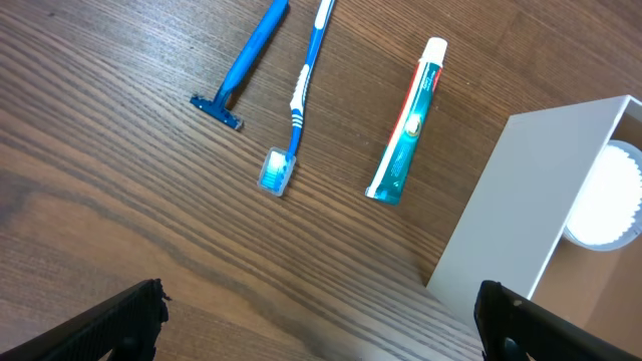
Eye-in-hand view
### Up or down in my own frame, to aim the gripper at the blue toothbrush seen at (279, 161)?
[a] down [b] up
a

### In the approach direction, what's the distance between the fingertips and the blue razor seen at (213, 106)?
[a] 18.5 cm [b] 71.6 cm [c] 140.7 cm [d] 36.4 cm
a

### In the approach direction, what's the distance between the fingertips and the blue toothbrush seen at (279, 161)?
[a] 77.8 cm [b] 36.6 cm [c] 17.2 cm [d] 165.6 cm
c

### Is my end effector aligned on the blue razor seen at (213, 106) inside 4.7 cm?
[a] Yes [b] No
b

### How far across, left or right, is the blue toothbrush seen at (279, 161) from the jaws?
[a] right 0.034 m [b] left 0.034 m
b

